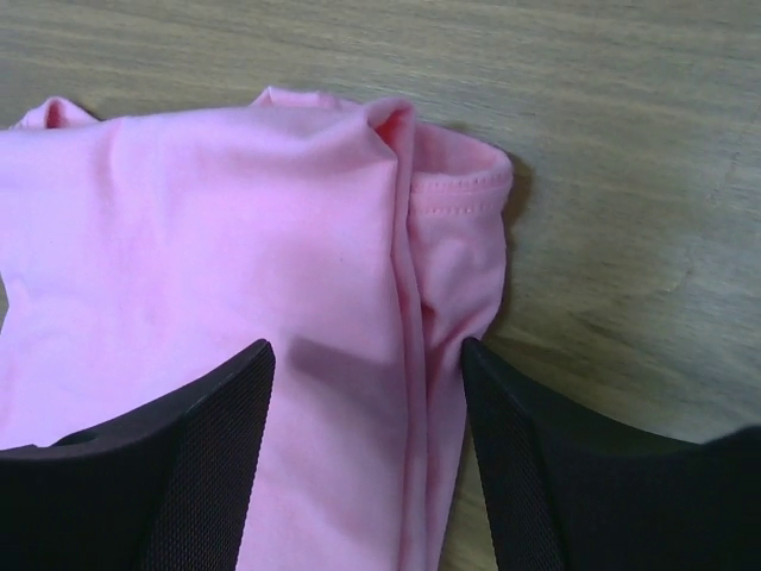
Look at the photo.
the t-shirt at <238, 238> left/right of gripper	left
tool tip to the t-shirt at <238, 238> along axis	38 mm
